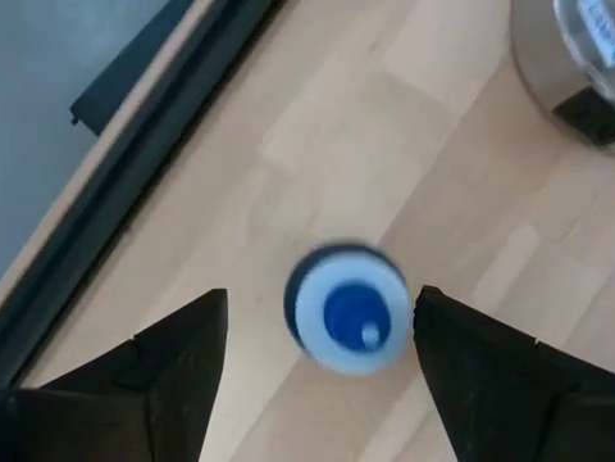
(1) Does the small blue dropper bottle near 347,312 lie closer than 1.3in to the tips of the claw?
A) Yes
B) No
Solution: A
